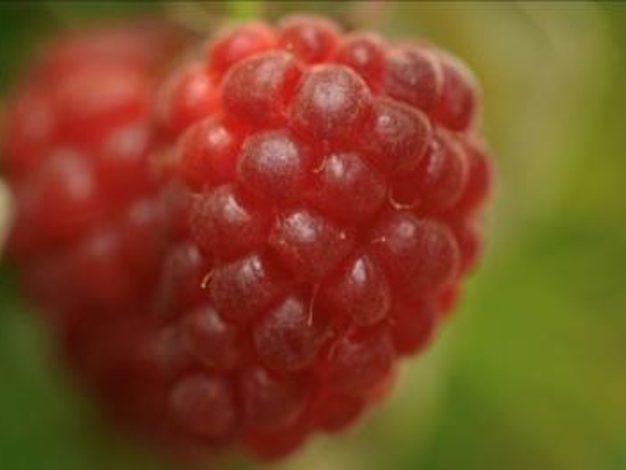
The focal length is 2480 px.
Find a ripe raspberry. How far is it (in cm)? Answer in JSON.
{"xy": [311, 226], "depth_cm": 11.3}
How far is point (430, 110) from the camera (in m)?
0.118
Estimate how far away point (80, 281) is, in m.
0.138
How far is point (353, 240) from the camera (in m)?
0.114
